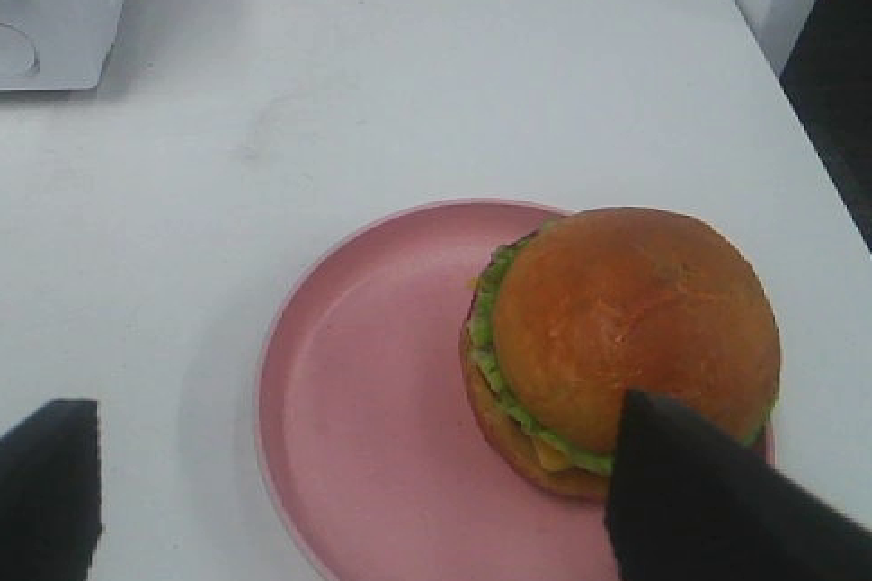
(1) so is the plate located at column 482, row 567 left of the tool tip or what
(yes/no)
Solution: no
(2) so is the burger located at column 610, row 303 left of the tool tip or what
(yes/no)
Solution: no
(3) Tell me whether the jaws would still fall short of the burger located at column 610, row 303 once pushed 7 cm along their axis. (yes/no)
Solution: yes
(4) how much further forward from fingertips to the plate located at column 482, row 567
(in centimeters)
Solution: 17.6
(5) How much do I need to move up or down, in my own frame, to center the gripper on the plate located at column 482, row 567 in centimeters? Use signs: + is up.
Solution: -17.4
